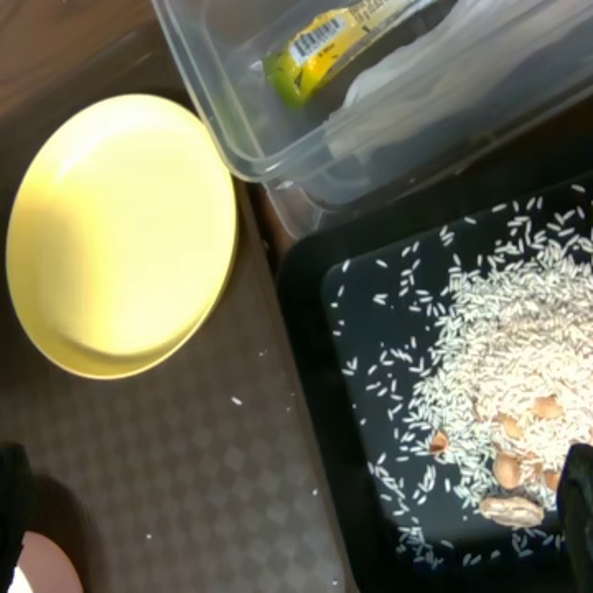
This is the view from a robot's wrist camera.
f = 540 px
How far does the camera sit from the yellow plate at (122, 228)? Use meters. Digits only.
0.357
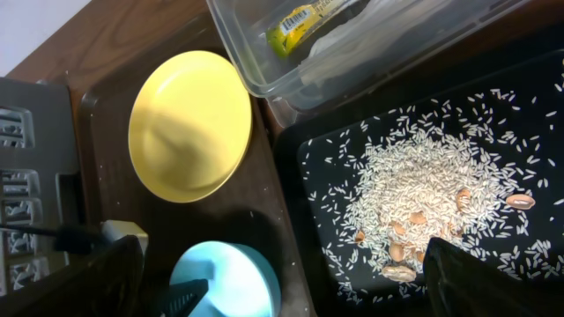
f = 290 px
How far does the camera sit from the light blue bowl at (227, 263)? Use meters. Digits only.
0.286
